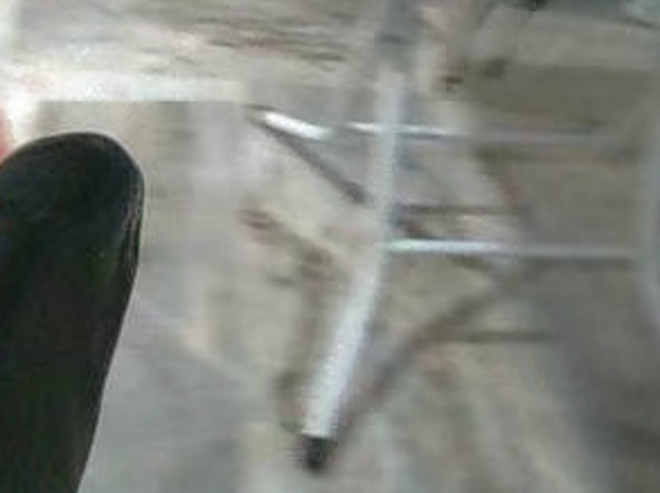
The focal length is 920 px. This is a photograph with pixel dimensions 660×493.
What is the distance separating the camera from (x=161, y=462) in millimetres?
953

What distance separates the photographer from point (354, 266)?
117.6 cm

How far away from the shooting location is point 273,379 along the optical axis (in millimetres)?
1038

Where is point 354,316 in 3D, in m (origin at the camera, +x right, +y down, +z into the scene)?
(0.027, 0.074, 1.006)

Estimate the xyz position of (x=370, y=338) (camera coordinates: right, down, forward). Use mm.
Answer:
(48, 106, 1095)

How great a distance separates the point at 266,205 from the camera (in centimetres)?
123.0

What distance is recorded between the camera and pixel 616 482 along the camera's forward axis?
1.000 meters

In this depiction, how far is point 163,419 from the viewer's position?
985 millimetres

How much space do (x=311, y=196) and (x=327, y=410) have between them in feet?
1.211

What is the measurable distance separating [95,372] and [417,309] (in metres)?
1.057

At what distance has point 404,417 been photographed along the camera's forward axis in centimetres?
102.4

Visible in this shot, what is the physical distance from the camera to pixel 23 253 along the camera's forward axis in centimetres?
7.2

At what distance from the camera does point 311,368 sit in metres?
1.054

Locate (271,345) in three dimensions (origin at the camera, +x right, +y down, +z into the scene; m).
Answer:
(-0.066, 0.111, 1.071)

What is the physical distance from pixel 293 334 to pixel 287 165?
0.977 ft
